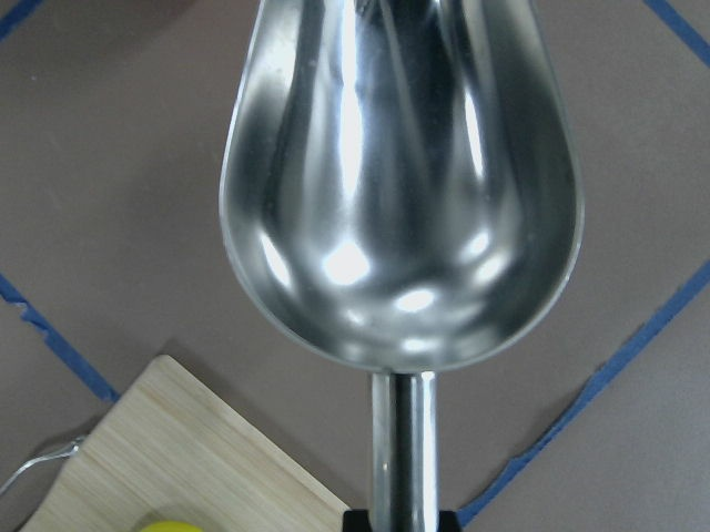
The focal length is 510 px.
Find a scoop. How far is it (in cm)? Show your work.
Position in the image: (401, 193)
Endpoints: (233, 266), (571, 266)
Apparent size = 571 - 233 = 338 px
Actual size: about 9.9 cm
Distance = focal length * actual size / apparent size = 510 * 9.9 / 338 = 14.9 cm
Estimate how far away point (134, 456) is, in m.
0.28
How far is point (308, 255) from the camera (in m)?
0.14
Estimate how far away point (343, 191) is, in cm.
14.5
